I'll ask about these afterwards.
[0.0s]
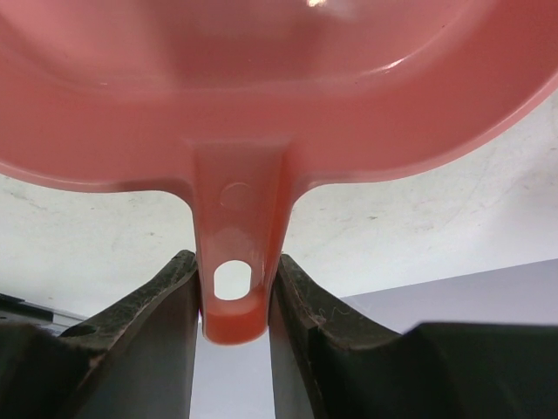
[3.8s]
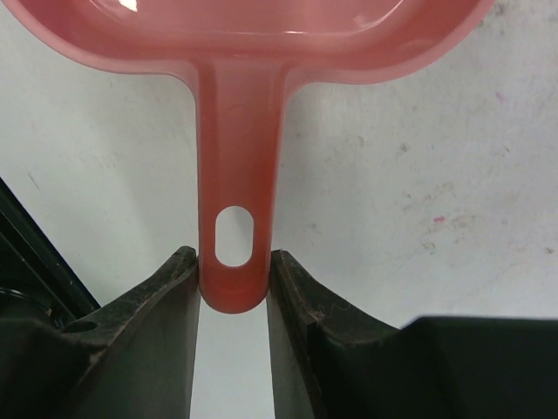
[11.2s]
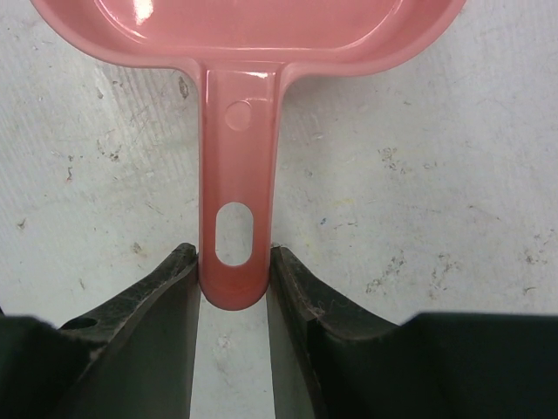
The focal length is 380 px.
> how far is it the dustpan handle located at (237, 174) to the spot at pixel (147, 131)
105 millimeters
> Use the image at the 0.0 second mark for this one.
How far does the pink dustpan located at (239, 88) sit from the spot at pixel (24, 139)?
58 millimeters
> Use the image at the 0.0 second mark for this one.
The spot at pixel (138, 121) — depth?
97 millimeters
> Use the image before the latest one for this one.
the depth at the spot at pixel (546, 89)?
166 millimeters
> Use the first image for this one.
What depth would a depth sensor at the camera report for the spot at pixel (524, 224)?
308 millimeters
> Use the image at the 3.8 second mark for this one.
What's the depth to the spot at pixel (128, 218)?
198 millimeters
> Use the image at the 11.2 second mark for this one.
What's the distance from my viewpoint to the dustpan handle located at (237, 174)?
123 millimeters
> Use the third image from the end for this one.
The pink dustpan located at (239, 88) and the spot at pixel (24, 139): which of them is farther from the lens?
the pink dustpan located at (239, 88)
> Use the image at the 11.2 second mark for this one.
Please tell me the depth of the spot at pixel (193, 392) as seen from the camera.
241 millimeters
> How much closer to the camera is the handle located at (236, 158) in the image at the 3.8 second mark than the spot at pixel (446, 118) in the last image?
96 millimeters
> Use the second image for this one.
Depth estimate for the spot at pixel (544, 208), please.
210 millimeters
